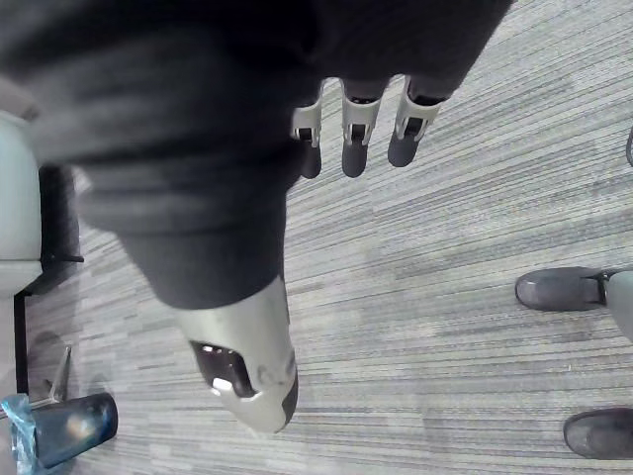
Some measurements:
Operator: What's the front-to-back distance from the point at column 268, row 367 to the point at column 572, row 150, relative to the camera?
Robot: 404 millimeters
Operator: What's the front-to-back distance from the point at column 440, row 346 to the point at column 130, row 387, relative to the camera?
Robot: 544 millimeters
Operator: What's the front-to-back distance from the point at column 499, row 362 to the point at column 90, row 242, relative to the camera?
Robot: 872 millimeters
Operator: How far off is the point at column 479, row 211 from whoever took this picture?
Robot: 531 millimeters
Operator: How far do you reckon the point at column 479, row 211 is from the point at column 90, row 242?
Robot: 1543 millimeters
